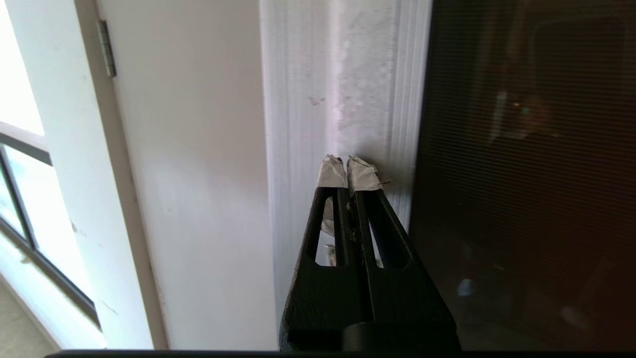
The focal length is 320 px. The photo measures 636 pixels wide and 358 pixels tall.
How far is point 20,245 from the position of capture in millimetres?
1720

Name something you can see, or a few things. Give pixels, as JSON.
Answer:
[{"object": "dark glass", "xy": [522, 149]}, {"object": "window", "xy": [20, 199]}]

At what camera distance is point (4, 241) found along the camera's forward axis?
1787 millimetres

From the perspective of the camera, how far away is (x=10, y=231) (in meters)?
1.795
